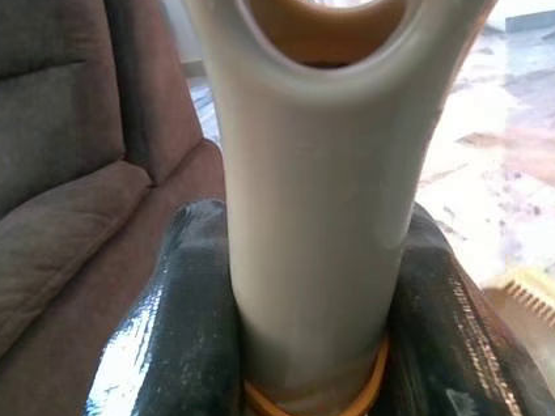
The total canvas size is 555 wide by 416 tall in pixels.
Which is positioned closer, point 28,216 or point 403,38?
point 403,38

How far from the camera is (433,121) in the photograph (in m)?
0.065

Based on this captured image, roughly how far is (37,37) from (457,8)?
0.878 m

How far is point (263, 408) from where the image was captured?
7.0cm

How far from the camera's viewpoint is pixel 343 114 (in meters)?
0.061

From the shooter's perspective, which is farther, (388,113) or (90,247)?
(90,247)

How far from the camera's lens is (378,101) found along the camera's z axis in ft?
0.202

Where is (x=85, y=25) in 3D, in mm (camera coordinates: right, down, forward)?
(-305, -291, 826)

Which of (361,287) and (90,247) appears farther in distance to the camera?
(90,247)

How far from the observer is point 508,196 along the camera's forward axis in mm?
1442

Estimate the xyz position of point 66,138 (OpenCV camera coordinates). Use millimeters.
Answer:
(-339, -113, 839)

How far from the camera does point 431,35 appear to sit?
63 millimetres

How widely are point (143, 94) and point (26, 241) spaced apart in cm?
32.0

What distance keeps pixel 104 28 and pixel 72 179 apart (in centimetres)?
25.4

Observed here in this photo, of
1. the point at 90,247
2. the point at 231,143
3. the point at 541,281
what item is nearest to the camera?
the point at 231,143

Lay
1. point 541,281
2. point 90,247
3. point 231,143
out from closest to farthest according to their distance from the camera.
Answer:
point 231,143 → point 541,281 → point 90,247

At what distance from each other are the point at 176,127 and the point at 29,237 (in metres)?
0.339

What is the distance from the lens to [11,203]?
87.2 centimetres

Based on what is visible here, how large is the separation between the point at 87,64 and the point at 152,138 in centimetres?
16.6

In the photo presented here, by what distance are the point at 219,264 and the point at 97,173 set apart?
2.775ft

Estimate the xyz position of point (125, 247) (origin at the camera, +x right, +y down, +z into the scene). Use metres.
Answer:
(-0.244, 0.063, 0.846)

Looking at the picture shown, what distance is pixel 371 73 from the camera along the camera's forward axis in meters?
0.062

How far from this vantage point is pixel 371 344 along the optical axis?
0.067 m
